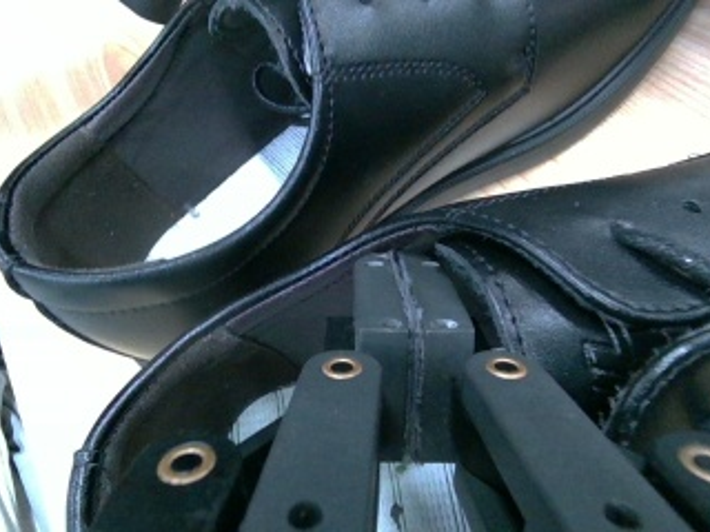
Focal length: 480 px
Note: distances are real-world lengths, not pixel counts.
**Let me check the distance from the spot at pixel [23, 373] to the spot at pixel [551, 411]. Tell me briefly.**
Close to 9.8 in.

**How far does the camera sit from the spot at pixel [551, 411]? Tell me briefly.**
Around 2.5 in.

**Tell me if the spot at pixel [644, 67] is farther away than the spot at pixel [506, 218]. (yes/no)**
Yes

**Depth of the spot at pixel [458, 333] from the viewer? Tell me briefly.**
Estimated at 3.1 in.

